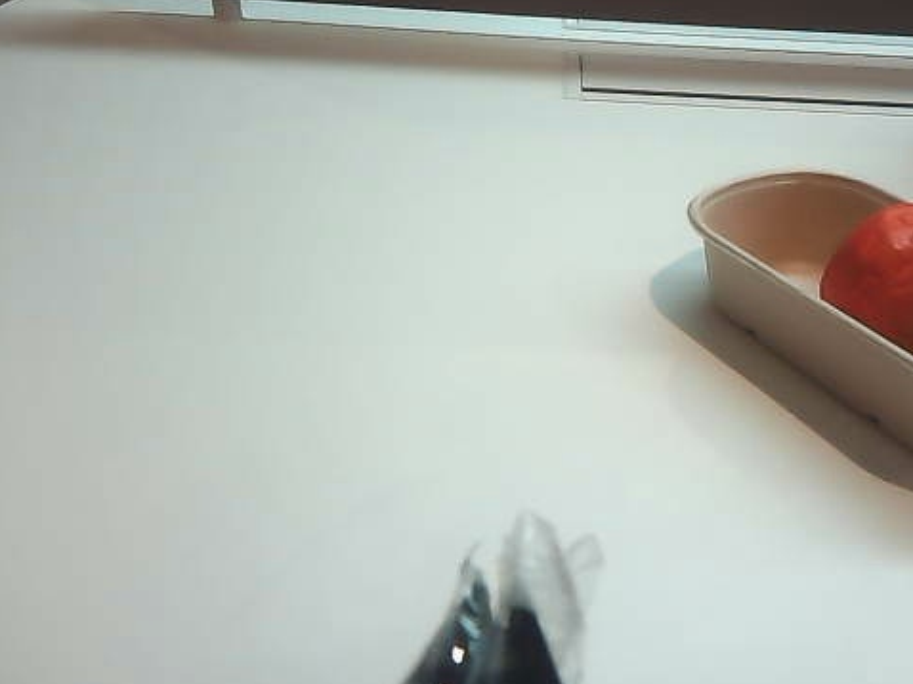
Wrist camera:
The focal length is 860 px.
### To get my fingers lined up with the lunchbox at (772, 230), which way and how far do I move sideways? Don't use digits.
Eleven centimetres to the right.

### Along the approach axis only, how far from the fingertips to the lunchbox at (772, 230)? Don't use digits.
Thirty-four centimetres.

